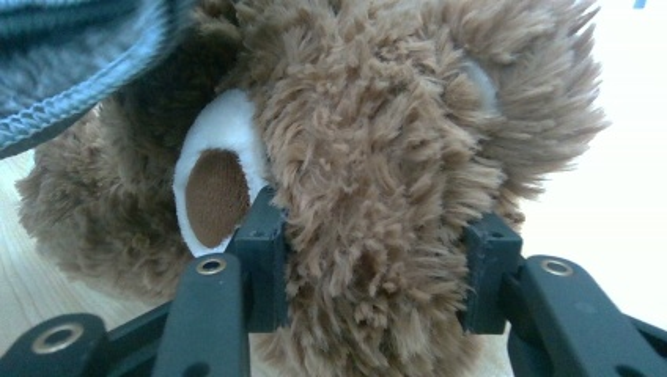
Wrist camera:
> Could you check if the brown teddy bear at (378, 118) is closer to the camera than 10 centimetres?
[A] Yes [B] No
A
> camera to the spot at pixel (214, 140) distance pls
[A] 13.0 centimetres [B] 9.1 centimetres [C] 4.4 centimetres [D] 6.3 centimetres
B
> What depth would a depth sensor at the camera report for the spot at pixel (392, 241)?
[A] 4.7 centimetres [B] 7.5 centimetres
B
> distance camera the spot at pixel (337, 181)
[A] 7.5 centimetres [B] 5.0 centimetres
A
